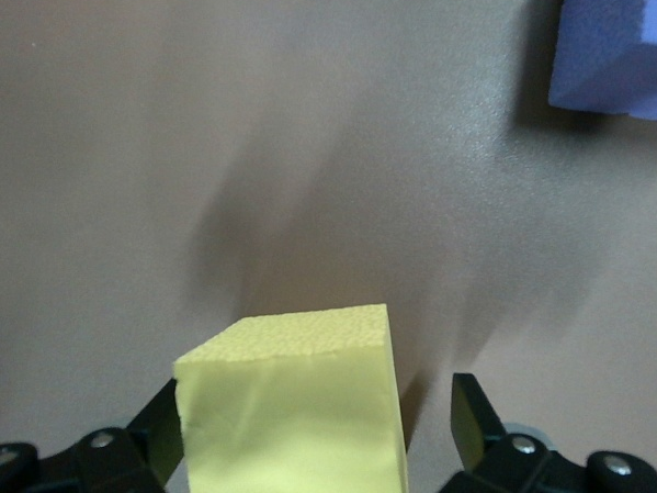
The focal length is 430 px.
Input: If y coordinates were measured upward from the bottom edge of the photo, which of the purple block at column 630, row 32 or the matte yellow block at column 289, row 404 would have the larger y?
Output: The purple block.
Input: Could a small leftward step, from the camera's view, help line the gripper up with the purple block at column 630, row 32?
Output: No.
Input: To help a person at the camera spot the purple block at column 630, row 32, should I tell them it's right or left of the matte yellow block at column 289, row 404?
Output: Right.
